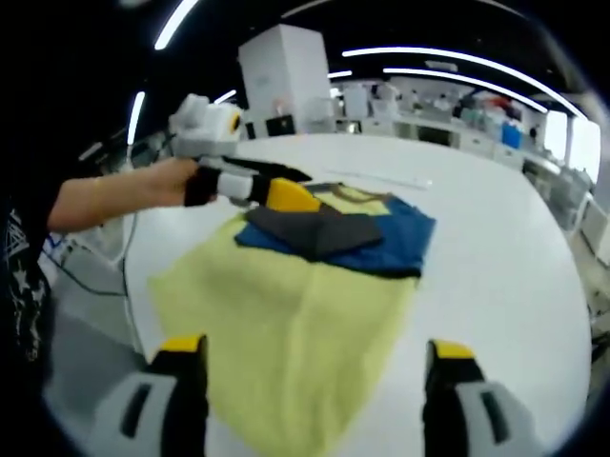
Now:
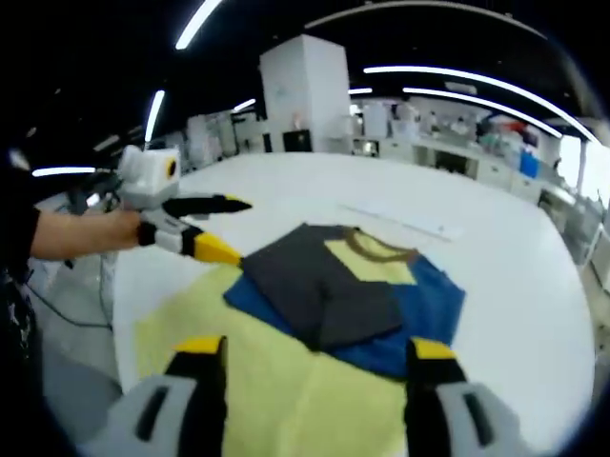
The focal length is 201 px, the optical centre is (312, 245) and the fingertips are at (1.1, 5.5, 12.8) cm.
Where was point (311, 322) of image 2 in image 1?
[307, 242]
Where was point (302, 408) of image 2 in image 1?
[306, 304]
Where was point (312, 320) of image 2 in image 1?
[308, 241]
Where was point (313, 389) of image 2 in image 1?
[314, 288]
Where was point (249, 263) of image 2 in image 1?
[252, 213]
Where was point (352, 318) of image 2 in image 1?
[340, 236]
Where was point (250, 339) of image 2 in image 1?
[257, 265]
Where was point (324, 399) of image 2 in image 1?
[325, 294]
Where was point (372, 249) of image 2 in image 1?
[353, 195]
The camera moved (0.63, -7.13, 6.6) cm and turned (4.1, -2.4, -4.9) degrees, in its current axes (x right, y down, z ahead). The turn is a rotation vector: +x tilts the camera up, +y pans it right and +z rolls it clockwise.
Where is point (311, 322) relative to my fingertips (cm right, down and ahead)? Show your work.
In image 1: (307, 242)
Lens distortion: small
Corrected for the turn = (307, 242) rotated by (-4.1, 2.4, 4.9) degrees = (315, 256)
Disparity in y = 256 − 322 = -66 px
Pixels from centre = 256 − 245 = 11 px
Depth = (focal length × move down − pixels from centre × move ahead) / disparity = (201 × (-7.13) − 11 × 6.6) / (-66) = (-1433.13 − 72.6) / (-66) = -1505.73 / (-66) = 22.8 cm
Right of the camera ≈ -0.1 cm
Down from the camera ≈ 9.1 cm
From the fingertips = (right, down, depth) − fingertips = (-0.1, 9.1, 22.8) − (1.1, 5.5, 12.8) = (-1.2, 3.6, 10.0) cm
If I closed now, would that point be between the fingertips? no
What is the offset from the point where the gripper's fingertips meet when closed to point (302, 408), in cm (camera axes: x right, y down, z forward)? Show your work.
In image 1: (306, 304)
Lens distortion: too large to triangulate
Depth by eye ≈ 13.9 cm
Right of the camera ≈ -0.9 cm
Down from the camera ≈ 15.0 cm
From the fingertips = (right, down, depth) − fingertips = (-0.9, 15.0, 13.9) − (1.1, 5.5, 12.8) = (-2.0, 9.5, 1.1) cm
If I closed now, would that point be between the fingertips? no
